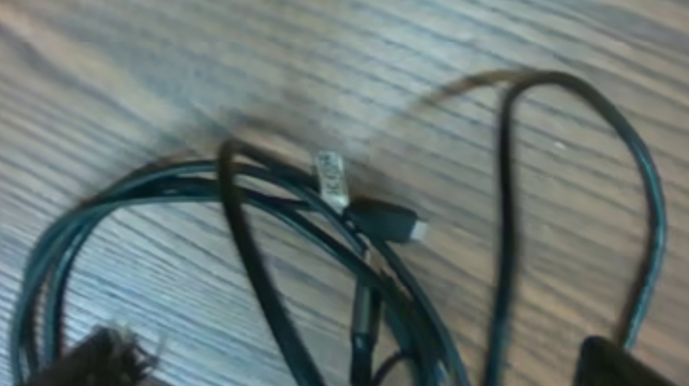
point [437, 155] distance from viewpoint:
227 millimeters
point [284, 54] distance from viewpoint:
216 millimeters
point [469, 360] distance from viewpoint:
247 millimeters
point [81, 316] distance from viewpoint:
233 millimeters
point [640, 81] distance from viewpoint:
226 millimeters
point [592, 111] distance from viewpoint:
227 millimeters
